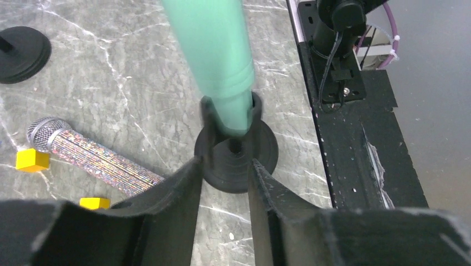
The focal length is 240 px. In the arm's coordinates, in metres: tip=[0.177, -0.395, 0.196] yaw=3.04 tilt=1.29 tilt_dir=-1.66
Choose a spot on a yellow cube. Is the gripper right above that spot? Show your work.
Yellow cube: at (31, 159)
Spot straight below the gripper: (237, 201)
Error right in the image ~ -0.274 m
Error up in the image ~ 0.048 m
Image right, in the arm's axes = (cos(yaw), sin(yaw)) = (cos(3.04), sin(3.04)) = (-0.995, 0.101)
Image up, in the arm's axes = (-sin(yaw), cos(yaw)) = (-0.101, -0.995)
Move = error right * image right + error up * image up = -0.274 * (-0.995, 0.101) + 0.048 * (-0.101, -0.995) = (0.268, -0.075) m
Target = tip + move = (0.177, -0.395) + (0.268, -0.075) = (0.445, -0.470) m
Distance to move = sqrt(0.268**2 + (-0.075)**2) = 0.278 m
Lined up (within 0.02 m)? 0.278 >= 0.02, so no
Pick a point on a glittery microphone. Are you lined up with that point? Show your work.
Glittery microphone: at (53, 138)
Spot straight below the gripper: (237, 201)
Error right in the image ~ -0.237 m
Error up in the image ~ 0.070 m
Image right, in the arm's axes = (cos(yaw), sin(yaw)) = (cos(3.04), sin(3.04)) = (-0.995, 0.101)
Image up, in the arm's axes = (-sin(yaw), cos(yaw)) = (-0.101, -0.995)
Move = error right * image right + error up * image up = -0.237 * (-0.995, 0.101) + 0.070 * (-0.101, -0.995) = (0.229, -0.094) m
Target = tip + move = (0.177, -0.395) + (0.229, -0.094) = (0.406, -0.489) m
Distance to move = sqrt(0.229**2 + (-0.094)**2) = 0.248 m
Lined up (within 0.02 m)? 0.248 >= 0.02, so no
